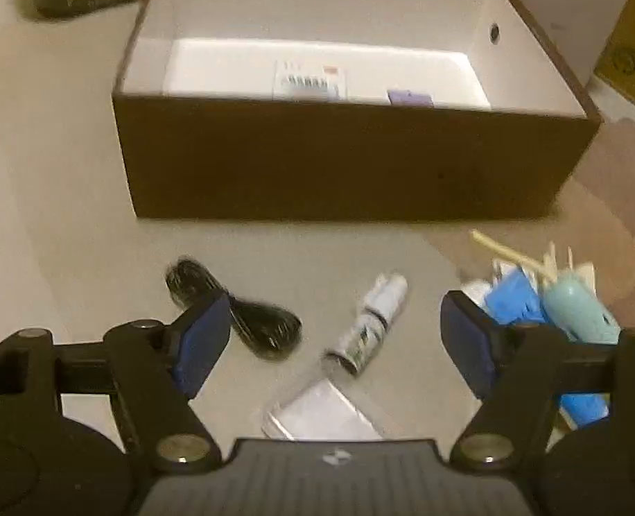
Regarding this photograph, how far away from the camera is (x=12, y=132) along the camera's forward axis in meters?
0.406

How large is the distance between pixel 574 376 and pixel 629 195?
463 mm

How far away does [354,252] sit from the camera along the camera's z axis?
1.265 ft

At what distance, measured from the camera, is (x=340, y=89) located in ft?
1.400

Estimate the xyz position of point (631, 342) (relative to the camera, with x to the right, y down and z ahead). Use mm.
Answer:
(59, 18, 85)

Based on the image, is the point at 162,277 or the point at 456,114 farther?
the point at 162,277

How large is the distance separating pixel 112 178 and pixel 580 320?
361 mm

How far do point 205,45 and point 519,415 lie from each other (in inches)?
20.46

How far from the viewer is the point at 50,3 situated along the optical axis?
493 mm

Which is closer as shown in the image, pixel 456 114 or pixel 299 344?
pixel 456 114

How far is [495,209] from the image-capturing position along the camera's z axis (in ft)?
1.325

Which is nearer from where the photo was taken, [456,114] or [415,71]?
[456,114]

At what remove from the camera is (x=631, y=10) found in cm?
49.4

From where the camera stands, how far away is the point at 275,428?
30.5 cm

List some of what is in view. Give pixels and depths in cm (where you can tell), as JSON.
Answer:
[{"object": "dark label", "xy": [369, 324], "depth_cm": 32.6}, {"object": "pale tabletop", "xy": [73, 123], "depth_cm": 42.2}, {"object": "coiled black cable", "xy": [239, 314]}]

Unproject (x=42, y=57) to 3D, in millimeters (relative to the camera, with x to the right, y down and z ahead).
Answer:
(-300, -204, 470)

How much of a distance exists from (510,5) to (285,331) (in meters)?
0.378

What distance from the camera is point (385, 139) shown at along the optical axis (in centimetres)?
32.4
